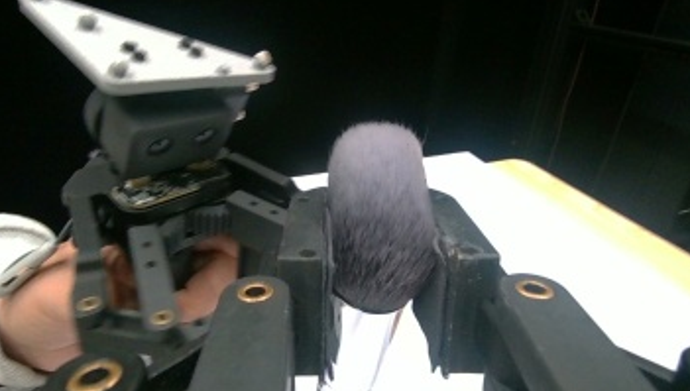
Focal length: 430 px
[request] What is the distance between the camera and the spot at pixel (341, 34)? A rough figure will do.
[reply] 107 centimeters
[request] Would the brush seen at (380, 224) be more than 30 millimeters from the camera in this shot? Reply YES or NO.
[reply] YES
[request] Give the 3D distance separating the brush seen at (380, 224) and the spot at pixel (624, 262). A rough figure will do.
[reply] 42 centimeters
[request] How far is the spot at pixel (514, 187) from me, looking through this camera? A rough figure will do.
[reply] 53 centimeters
